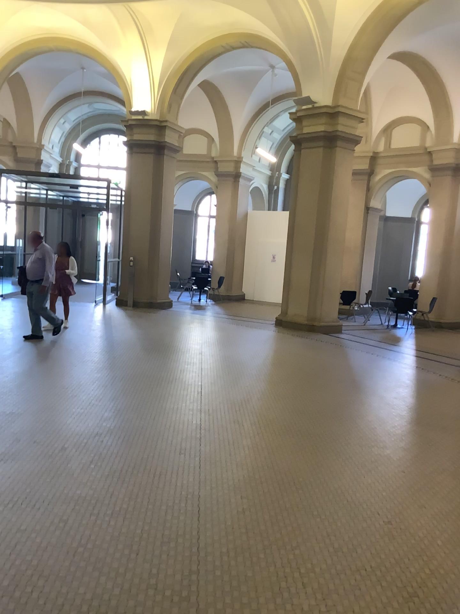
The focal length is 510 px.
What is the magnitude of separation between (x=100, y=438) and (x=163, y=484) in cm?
94

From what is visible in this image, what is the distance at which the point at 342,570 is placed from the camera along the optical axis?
2.61m

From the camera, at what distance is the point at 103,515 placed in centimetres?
297

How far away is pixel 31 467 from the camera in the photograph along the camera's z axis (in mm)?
3529

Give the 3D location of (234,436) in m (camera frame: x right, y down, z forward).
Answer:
(0.05, 1.16, 4.36)

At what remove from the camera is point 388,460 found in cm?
408

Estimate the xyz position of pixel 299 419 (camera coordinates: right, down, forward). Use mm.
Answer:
(675, 1144, 4887)

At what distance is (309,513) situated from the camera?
10.3ft

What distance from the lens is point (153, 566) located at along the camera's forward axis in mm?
2543

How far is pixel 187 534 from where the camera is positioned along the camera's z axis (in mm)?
2838

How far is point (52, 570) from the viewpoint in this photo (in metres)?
2.45

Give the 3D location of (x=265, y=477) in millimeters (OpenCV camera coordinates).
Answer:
(261, 1254, 3615)

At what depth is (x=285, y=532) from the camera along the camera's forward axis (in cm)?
292

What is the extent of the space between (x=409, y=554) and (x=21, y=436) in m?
2.94
